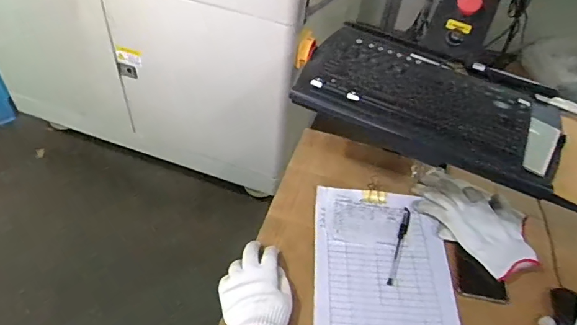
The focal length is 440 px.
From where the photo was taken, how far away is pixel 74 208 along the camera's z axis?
4.843 feet

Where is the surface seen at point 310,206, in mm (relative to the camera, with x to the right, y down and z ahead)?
(38, 75, 754)

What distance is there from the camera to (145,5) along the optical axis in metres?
1.043

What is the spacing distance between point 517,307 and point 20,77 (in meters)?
1.484

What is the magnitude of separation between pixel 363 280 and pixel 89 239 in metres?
1.128

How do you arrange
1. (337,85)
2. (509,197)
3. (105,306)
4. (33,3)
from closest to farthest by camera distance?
(337,85)
(509,197)
(33,3)
(105,306)

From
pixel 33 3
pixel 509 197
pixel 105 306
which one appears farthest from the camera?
pixel 105 306

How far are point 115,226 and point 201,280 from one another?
34.9 centimetres

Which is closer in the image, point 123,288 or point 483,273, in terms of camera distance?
point 483,273

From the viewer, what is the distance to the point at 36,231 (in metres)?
1.440

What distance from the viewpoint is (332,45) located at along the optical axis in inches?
28.08

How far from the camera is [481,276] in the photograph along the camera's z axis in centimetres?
68.3

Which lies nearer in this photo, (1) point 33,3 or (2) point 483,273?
(2) point 483,273

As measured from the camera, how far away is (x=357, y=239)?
28.07 inches

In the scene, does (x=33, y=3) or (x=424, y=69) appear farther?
(x=33, y=3)

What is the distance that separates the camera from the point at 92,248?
1.485 meters

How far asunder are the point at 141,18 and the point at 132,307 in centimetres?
95.4

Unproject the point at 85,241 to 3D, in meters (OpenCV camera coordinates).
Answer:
(-0.682, 0.266, 1.483)

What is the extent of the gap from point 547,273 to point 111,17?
1.076 m

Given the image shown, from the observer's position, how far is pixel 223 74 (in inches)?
45.99

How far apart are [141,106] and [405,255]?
90.3 cm

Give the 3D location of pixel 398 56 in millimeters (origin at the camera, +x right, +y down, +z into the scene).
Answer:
(174, -169, 702)

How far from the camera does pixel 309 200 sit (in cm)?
76.0
